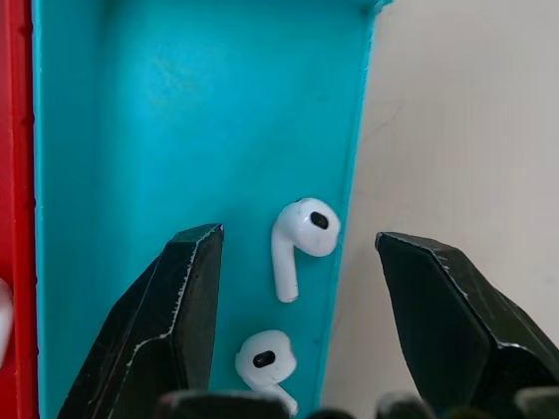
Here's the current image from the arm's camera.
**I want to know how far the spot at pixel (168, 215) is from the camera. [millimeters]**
It's about 112 millimeters away.

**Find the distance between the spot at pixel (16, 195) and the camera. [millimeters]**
82 millimeters, roughly.

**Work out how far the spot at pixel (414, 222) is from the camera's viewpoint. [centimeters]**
Estimated at 12 centimeters.

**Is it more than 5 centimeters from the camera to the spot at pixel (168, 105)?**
Yes

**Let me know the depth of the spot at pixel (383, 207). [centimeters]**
It's about 12 centimeters away.

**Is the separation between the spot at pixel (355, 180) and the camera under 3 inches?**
No

